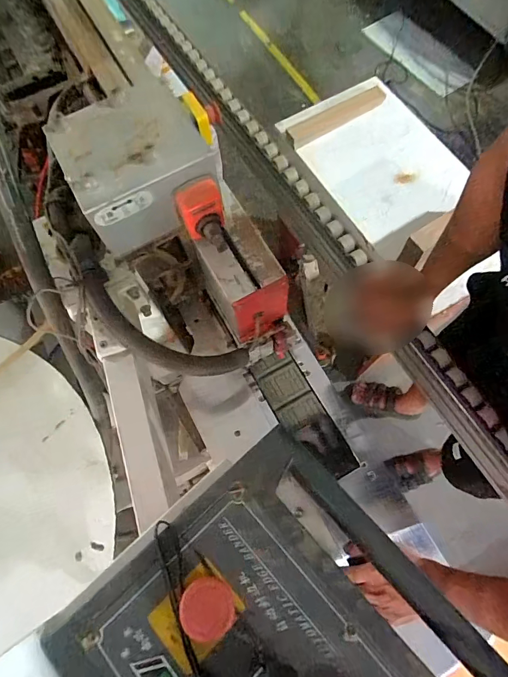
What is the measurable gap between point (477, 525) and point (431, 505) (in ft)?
0.587

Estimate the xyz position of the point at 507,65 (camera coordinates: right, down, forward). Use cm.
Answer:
(124.5, -134.5, 193.6)

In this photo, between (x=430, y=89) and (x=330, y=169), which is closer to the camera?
(x=330, y=169)

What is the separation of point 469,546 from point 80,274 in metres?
1.778

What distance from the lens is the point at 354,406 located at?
1558 millimetres

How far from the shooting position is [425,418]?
1533 millimetres

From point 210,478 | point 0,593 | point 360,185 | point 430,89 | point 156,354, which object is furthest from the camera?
point 430,89

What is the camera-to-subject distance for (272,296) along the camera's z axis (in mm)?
527

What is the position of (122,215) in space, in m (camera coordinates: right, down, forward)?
(-0.153, -0.144, 0.458)

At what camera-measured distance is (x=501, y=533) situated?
1.557 m

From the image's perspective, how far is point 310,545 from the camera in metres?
0.340

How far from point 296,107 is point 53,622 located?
2.681m

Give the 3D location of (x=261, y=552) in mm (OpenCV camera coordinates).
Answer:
(7, 181, 333)

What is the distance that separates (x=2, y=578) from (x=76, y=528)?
128 millimetres

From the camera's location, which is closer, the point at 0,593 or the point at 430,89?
the point at 0,593

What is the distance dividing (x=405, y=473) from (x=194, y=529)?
4.415 ft

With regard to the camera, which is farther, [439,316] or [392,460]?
[392,460]

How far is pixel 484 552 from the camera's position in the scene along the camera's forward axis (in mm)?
1549

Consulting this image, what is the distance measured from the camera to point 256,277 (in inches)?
19.90

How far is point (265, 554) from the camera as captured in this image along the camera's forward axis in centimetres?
33.3

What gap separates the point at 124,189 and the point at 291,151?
2.350ft

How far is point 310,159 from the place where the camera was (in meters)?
1.037

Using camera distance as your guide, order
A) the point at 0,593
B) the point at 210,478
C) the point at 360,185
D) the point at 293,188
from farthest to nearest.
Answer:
the point at 360,185
the point at 293,188
the point at 0,593
the point at 210,478
